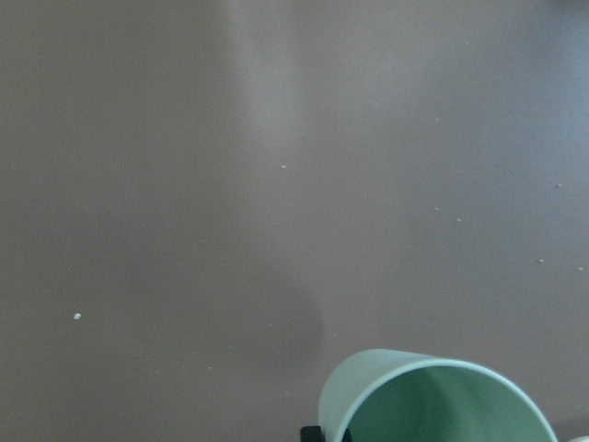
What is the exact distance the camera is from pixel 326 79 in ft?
0.97

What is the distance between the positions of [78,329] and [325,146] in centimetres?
18.7

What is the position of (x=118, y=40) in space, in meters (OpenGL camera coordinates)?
(-0.114, 0.119, -0.277)

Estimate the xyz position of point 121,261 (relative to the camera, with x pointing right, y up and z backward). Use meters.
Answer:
(-0.102, -0.023, -0.253)

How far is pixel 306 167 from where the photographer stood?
0.28 metres

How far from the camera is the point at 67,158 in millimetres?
258

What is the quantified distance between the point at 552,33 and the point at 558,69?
0.101 ft

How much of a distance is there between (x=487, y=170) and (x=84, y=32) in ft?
0.94

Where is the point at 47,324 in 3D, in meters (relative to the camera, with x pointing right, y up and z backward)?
(-0.139, -0.057, -0.240)

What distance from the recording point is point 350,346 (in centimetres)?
26.6

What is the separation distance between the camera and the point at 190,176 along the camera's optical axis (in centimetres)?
26.9

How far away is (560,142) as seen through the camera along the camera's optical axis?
32.0cm

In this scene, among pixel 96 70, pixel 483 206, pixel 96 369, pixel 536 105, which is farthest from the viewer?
pixel 536 105

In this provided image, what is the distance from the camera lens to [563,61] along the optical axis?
1.095ft

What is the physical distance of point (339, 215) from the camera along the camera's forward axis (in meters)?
0.28

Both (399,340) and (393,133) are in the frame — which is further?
(393,133)

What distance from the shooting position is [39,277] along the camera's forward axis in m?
0.24

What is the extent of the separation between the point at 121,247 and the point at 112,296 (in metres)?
0.03

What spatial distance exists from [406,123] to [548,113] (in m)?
0.12

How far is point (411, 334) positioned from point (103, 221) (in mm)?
203

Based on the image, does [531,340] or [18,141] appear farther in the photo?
[531,340]

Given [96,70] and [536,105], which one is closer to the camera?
[96,70]

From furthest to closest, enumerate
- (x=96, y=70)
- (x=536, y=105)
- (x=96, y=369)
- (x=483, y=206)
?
1. (x=536, y=105)
2. (x=483, y=206)
3. (x=96, y=70)
4. (x=96, y=369)
